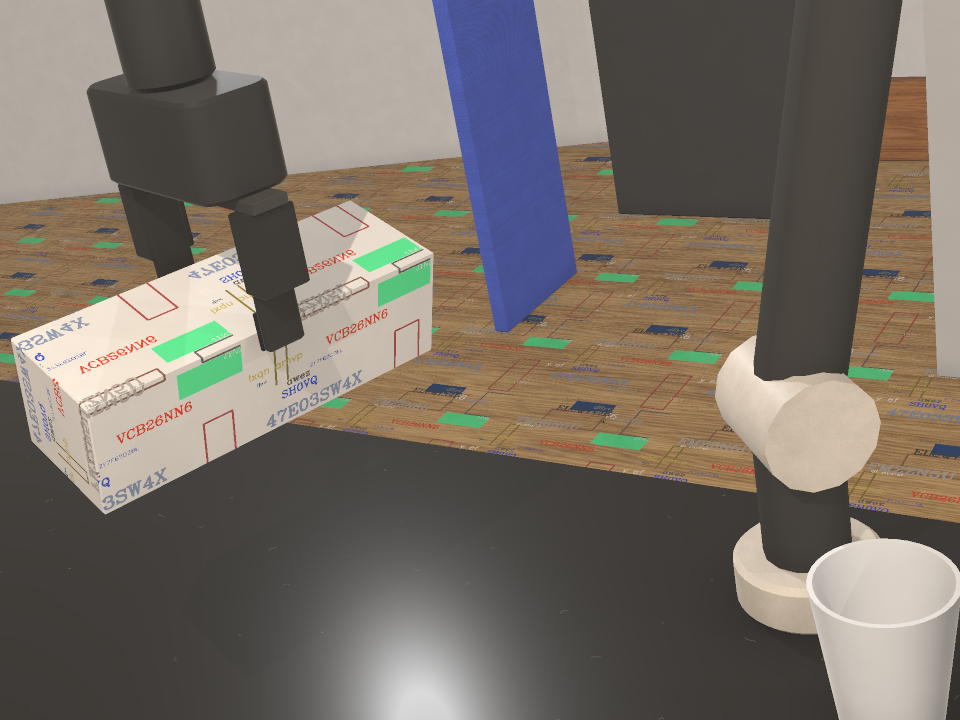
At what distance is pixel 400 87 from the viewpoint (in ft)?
14.336

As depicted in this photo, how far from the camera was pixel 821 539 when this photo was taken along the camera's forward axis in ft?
2.712

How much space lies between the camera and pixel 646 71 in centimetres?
345.0

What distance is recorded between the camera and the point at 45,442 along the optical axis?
689mm

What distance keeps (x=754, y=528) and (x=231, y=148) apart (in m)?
0.443

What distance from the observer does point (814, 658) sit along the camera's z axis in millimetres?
818

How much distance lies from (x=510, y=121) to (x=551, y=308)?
1.487 feet

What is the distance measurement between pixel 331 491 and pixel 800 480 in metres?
0.440

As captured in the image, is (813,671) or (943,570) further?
(813,671)

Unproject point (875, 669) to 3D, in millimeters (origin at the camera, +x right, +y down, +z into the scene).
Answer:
(203, 159, 700)

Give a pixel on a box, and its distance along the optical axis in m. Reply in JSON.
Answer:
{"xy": [206, 364], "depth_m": 0.665}

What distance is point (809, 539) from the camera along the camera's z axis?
2.711ft

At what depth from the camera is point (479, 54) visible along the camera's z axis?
2917 mm

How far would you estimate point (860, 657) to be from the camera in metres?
0.700

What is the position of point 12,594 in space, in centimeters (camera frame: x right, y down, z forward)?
(-36.0, 18.1, 105.0)

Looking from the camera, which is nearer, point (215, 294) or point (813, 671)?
point (215, 294)

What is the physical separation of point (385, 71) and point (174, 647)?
11.778 feet

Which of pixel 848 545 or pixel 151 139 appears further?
pixel 848 545
